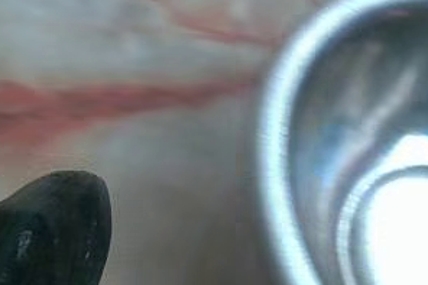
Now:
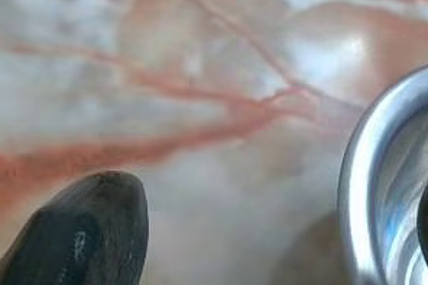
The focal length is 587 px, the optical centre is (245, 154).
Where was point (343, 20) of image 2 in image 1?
out of view
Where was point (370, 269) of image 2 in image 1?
moved
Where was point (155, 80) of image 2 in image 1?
[197, 21]
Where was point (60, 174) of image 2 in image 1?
[97, 113]
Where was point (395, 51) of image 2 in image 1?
out of view
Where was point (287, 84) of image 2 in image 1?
hidden
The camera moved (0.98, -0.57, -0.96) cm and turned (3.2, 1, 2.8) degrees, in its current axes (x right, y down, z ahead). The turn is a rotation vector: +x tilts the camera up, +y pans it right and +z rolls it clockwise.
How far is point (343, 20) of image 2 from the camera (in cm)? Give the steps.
Same point in image 1: out of view, so can't triangulate
Depth ~ 23.0 cm
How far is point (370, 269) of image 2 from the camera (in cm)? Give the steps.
Same point in image 1: it moved, so can't triangulate
Depth ~ 11.4 cm
